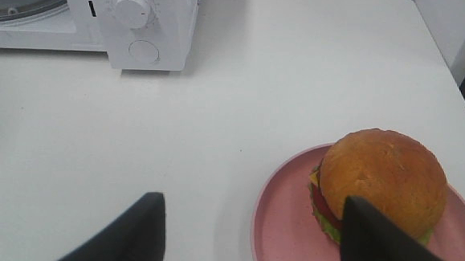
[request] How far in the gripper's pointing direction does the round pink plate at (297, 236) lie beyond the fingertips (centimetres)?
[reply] 19.1cm.
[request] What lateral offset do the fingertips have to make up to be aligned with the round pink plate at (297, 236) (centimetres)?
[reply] Right: 3.9cm.
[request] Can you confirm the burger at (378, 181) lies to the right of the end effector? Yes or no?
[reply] Yes.
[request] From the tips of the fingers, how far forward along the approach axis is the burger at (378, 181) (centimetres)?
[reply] 15.3cm.
